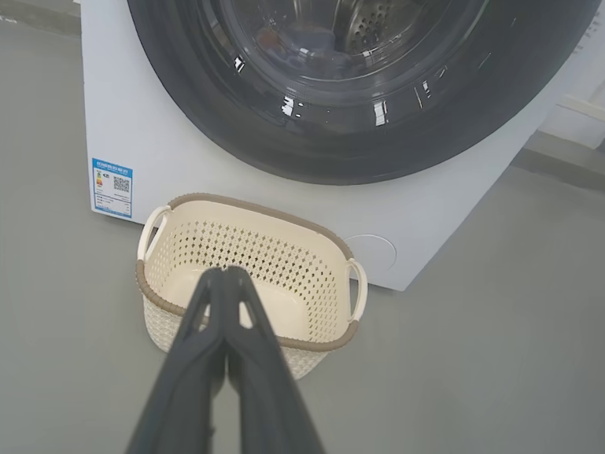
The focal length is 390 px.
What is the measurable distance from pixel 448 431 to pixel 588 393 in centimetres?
31.3

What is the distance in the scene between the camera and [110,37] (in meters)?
0.420

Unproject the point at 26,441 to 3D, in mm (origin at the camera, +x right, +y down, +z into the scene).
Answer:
(-288, 228, 371)

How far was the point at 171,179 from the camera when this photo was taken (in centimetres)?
55.5

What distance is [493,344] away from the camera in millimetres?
732

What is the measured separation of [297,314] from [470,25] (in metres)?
0.442

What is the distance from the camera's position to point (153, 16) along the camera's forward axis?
0.385m

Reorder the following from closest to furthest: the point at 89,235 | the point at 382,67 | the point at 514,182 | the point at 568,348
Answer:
the point at 382,67 → the point at 89,235 → the point at 568,348 → the point at 514,182

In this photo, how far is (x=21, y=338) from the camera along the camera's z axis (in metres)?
0.438

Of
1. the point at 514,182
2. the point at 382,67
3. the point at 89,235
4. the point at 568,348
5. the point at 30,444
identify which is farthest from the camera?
the point at 514,182

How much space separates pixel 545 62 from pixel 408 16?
14.3 cm

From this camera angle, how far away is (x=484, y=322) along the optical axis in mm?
763

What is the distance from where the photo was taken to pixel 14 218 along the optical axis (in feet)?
1.834

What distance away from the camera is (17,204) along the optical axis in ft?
1.901

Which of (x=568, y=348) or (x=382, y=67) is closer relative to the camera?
(x=382, y=67)

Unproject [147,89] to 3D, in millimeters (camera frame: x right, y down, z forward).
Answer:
(-196, -175, 462)

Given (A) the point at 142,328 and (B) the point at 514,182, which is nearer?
(A) the point at 142,328

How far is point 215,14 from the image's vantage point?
1.385 ft

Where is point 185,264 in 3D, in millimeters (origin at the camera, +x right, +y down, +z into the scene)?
(-186, 62, 602)

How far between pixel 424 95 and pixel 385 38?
0.261ft

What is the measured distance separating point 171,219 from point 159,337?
16.0 centimetres

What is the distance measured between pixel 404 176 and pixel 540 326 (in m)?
0.471

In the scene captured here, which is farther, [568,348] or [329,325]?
[568,348]
